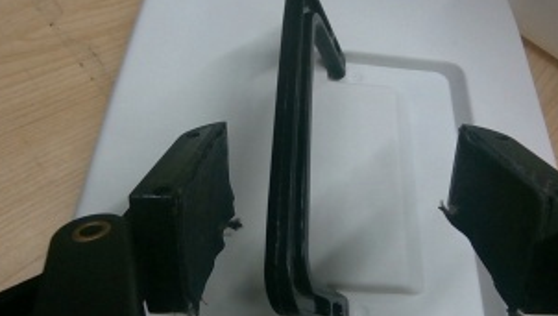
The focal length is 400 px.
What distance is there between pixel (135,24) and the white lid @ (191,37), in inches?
around 1.0 inches
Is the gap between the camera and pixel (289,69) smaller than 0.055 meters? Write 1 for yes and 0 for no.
0
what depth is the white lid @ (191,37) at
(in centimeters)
around 17.8 centimeters
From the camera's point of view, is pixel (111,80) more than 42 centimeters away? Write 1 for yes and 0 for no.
0
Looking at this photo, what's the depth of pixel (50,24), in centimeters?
around 20.2 centimeters
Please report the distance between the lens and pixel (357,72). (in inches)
around 6.9 inches
